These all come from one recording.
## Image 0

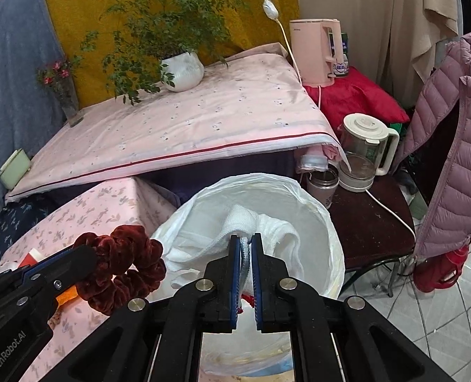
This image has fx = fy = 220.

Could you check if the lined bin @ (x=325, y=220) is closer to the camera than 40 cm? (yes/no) Yes
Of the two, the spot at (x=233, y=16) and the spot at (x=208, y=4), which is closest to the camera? That would be the spot at (x=208, y=4).
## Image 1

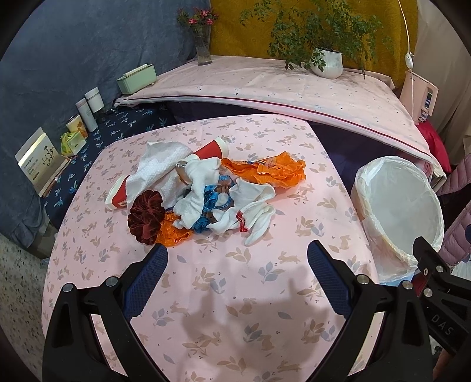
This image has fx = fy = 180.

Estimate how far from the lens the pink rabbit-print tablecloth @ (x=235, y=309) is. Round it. Looks like 19 cm.
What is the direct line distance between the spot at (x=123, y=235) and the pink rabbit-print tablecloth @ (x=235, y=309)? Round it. They're about 23 cm apart.
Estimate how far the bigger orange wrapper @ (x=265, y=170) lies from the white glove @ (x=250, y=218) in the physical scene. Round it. 7 cm or so.
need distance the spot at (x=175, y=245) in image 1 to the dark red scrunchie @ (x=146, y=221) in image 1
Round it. roughly 6 cm
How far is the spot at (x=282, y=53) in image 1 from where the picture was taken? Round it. I'd say 58 cm.
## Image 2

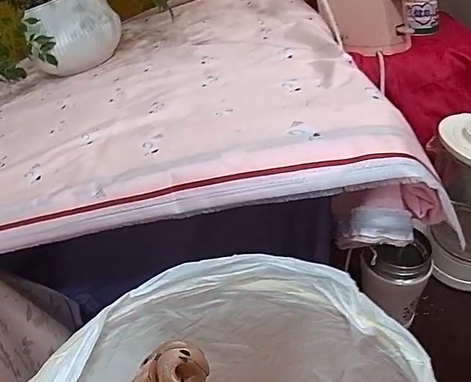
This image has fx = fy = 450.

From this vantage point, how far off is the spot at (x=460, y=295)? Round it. It's roughly 57 cm from the lens.
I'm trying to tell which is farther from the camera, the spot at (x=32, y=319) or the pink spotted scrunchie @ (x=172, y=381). I'd go with the spot at (x=32, y=319).
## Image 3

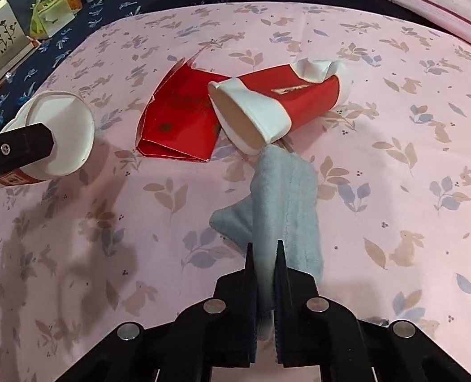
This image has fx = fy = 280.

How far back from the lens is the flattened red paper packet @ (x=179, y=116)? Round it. Its depth is about 20 cm.
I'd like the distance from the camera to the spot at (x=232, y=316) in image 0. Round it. 7 cm from the camera.
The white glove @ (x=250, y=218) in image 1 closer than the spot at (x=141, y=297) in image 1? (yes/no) No
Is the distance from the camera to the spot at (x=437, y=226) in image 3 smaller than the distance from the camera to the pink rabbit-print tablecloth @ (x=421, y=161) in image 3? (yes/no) Yes
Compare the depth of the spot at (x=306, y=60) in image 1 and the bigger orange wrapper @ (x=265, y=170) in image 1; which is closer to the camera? The bigger orange wrapper @ (x=265, y=170) in image 1, it seems.
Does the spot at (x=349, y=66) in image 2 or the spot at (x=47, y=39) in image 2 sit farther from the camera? That's the spot at (x=47, y=39) in image 2.
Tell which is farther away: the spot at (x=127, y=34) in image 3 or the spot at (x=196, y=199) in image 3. It would be the spot at (x=127, y=34) in image 3.
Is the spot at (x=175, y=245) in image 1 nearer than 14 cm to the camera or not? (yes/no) No
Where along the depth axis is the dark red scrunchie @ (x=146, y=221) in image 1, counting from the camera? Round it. Roughly 23 cm.
